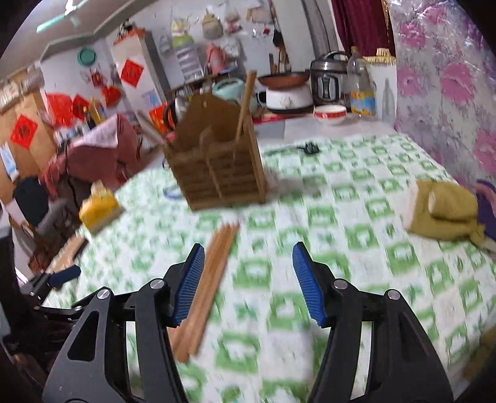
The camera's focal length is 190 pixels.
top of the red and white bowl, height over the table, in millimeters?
Around 46 mm
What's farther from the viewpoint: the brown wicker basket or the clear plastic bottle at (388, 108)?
The clear plastic bottle
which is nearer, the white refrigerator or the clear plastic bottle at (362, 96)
The clear plastic bottle
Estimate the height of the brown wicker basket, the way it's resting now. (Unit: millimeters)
Around 174 mm
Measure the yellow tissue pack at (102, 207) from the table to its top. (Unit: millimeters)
Around 82 mm
